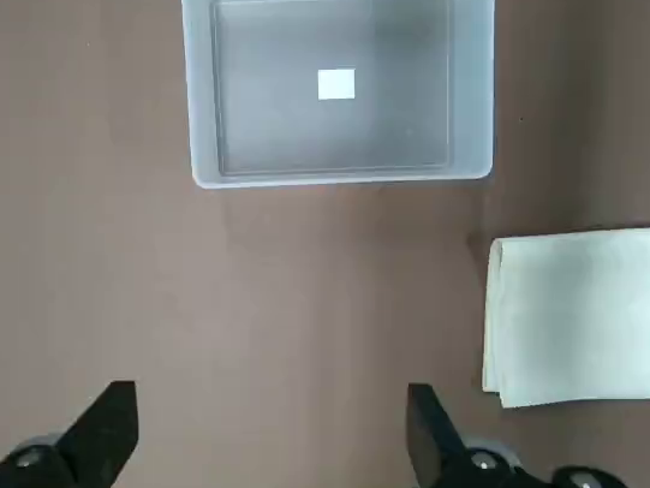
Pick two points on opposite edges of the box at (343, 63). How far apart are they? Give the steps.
True span ≈ 32.5 cm
Edge pixels: (186, 70), (493, 58)
Span in the image = √((493 - 186)² + (70 - 58)²) = 307 px
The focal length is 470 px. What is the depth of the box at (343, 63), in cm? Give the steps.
Depth = focal length × true span / span in the image = 470 × 32.5 / 307 = 49.8 cm
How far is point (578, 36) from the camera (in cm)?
57.6
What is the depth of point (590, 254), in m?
0.596
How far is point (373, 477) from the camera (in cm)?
65.1
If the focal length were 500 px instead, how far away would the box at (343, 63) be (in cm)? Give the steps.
Depth = focal length × true span / span in the image = 500 × 32.5 / 307 = 52.9 cm
